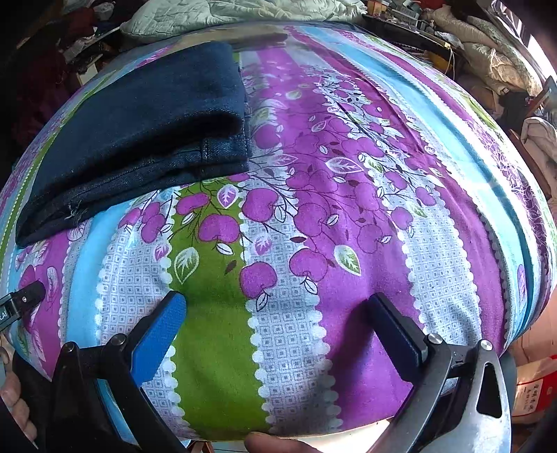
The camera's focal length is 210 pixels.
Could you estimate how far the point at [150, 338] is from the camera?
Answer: Roughly 7.2 cm from the viewpoint.
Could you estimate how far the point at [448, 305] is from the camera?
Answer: Roughly 10.7 cm from the viewpoint.
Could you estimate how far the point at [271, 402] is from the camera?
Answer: Roughly 8.6 cm from the viewpoint.
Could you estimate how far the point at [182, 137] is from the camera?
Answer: Roughly 14.3 cm from the viewpoint.
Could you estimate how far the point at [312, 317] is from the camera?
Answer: Roughly 10.8 cm from the viewpoint.
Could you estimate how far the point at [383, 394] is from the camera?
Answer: Roughly 8.6 cm from the viewpoint.
